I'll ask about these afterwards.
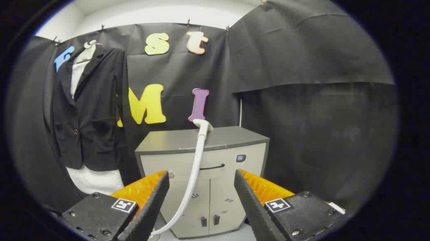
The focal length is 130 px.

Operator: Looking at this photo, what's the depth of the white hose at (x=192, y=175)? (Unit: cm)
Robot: 36.9
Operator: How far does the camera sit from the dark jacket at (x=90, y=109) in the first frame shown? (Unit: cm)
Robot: 33.7
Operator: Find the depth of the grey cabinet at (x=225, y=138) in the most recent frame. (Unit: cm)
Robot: 55.5
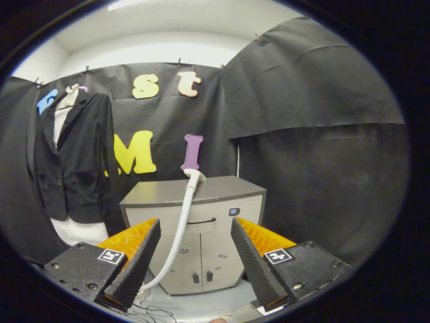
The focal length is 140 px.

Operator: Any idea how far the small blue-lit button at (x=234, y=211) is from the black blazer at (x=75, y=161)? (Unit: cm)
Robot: 62.2
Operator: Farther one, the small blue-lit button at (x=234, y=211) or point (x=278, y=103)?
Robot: point (x=278, y=103)
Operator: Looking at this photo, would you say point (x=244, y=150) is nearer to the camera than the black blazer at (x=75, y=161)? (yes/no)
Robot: no
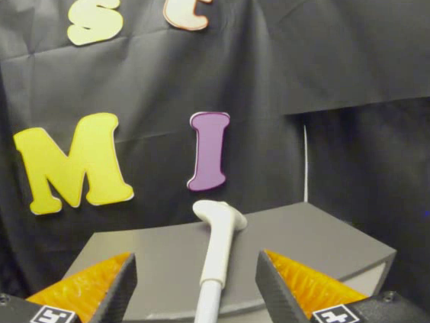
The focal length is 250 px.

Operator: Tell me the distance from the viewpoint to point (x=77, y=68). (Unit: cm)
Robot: 63.3
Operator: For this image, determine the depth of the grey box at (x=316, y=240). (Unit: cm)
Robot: 38.2
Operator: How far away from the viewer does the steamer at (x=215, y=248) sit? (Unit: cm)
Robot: 32.7
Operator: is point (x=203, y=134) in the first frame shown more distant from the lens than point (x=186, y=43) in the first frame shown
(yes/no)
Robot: no
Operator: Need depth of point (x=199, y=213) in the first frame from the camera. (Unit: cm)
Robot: 46.0
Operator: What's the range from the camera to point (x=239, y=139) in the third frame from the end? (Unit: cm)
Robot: 51.7
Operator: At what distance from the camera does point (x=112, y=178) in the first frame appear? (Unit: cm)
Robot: 35.2
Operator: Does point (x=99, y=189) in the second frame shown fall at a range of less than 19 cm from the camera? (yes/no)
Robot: no
